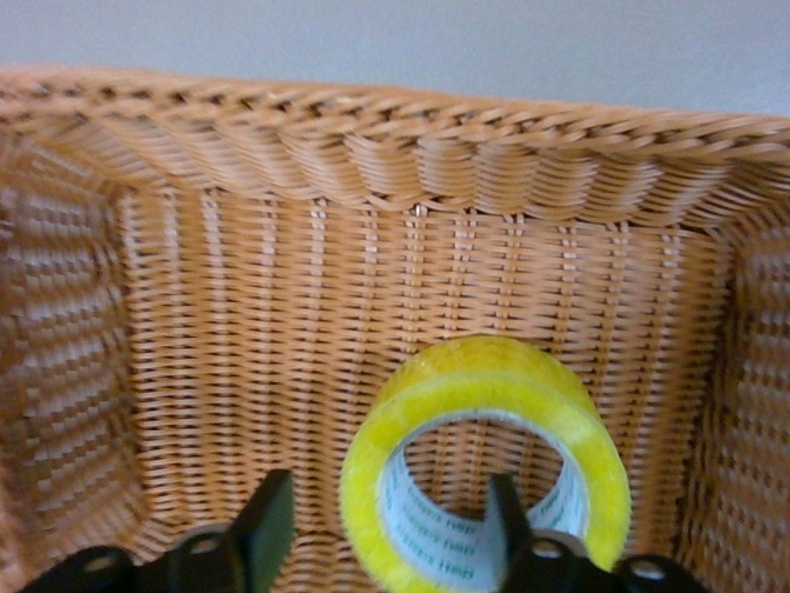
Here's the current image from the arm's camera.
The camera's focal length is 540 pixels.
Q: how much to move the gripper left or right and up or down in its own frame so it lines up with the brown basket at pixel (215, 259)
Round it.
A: 3 inches to the left, then 3 inches up
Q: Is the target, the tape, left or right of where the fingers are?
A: right
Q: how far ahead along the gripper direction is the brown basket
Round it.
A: 3 inches
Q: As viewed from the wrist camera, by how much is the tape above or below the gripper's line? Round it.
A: 2 inches down
